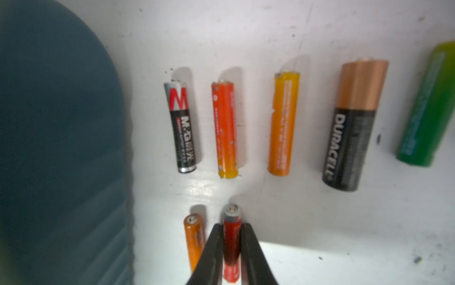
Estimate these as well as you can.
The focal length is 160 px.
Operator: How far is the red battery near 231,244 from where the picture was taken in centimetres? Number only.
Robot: 9
